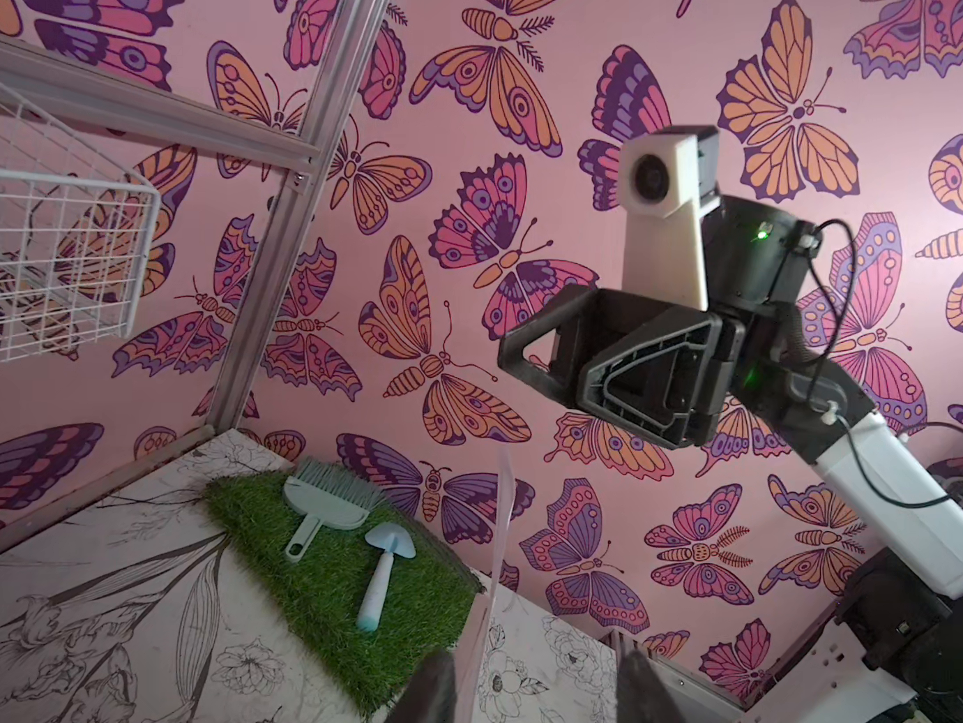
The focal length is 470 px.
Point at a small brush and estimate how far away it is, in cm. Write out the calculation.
Position in the image: (327, 493)
Endpoints: (284, 484), (340, 529)
Apparent size = sqrt((340 - 284)^2 + (529 - 484)^2) = 72 px
Physical size: about 9.9 cm
Depth = focal length * physical size / apparent size = 470 * 9.9 / 72 = 64.6 cm
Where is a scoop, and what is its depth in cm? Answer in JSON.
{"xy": [388, 536], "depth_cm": 65.9}
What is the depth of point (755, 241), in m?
0.289
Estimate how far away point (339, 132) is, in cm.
61.8
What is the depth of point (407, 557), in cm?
65.6
